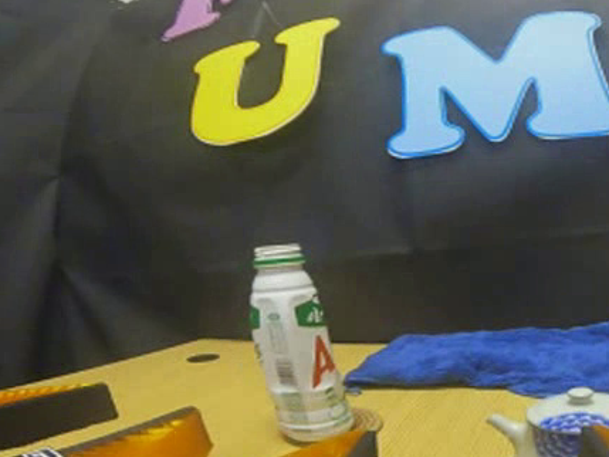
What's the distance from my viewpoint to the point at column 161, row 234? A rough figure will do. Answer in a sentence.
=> The point at column 161, row 234 lies at roughly 83 cm from the camera.
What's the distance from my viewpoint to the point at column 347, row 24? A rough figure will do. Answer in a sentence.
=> The point at column 347, row 24 lies at roughly 65 cm from the camera.
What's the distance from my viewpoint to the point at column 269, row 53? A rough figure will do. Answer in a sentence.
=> The point at column 269, row 53 lies at roughly 73 cm from the camera.
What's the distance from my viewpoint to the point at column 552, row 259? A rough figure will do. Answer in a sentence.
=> The point at column 552, row 259 lies at roughly 49 cm from the camera.
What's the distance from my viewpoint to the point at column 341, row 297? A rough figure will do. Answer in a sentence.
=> The point at column 341, row 297 lies at roughly 65 cm from the camera.
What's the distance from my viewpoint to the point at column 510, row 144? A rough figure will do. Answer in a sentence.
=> The point at column 510, row 144 lies at roughly 52 cm from the camera.
